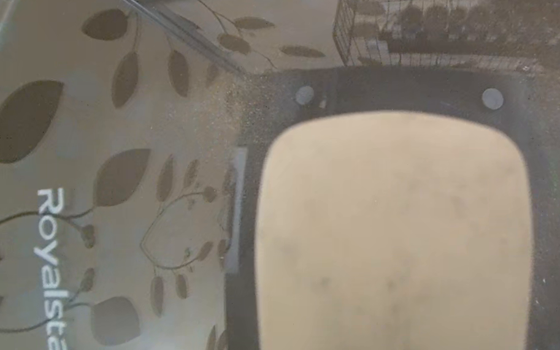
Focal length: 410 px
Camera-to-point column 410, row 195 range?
About 6.2cm
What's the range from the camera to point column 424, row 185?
About 6.1cm
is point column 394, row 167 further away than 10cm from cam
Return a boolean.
False
